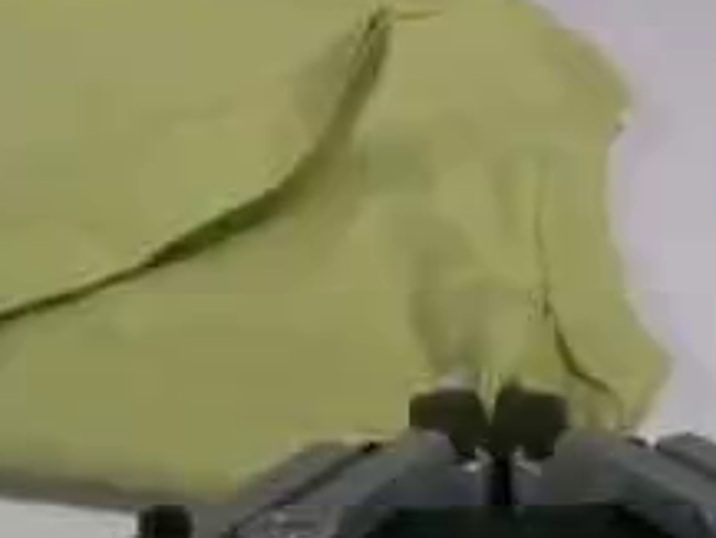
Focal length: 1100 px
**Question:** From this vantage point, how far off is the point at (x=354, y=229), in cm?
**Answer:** 30.5 cm

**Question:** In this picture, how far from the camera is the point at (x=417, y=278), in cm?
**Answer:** 28.4 cm

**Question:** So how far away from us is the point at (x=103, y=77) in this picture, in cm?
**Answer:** 39.5 cm

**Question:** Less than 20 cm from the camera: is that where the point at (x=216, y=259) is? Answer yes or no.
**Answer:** no

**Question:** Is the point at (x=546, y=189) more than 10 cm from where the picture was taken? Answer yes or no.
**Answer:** yes

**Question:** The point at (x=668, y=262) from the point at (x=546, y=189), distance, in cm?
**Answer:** 4.5 cm

